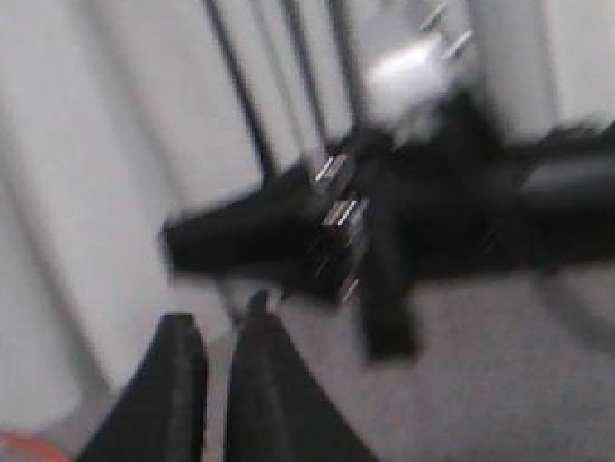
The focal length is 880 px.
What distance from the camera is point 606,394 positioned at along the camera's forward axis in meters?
0.674

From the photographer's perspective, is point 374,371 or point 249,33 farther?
point 249,33

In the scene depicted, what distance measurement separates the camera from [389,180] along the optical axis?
0.329 m

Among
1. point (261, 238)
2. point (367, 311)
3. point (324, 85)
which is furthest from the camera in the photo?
point (324, 85)

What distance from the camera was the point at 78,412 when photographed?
2.434ft

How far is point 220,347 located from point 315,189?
0.482m

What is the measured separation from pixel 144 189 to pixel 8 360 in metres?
0.171

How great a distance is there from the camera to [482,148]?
32.2 centimetres

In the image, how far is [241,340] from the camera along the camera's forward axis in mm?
105

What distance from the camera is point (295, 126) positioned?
83.7 cm

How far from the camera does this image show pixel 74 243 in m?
0.715

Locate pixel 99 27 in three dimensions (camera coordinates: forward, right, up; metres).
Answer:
(0.705, -0.170, 0.166)

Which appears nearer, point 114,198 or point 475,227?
point 475,227

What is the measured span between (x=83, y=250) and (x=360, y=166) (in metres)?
0.434

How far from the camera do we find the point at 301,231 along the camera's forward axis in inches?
13.21

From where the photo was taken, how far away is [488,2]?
1.001 meters

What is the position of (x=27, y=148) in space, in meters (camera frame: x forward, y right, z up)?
(0.675, -0.219, 0.063)

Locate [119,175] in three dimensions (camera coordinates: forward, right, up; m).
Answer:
(0.708, -0.152, 0.044)

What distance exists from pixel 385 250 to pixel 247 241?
55mm

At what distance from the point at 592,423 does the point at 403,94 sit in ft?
1.353

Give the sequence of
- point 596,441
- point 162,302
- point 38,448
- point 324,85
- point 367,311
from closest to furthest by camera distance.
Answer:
point 367,311 < point 38,448 < point 596,441 < point 162,302 < point 324,85

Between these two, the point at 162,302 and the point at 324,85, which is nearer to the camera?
the point at 162,302

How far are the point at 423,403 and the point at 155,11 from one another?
387mm
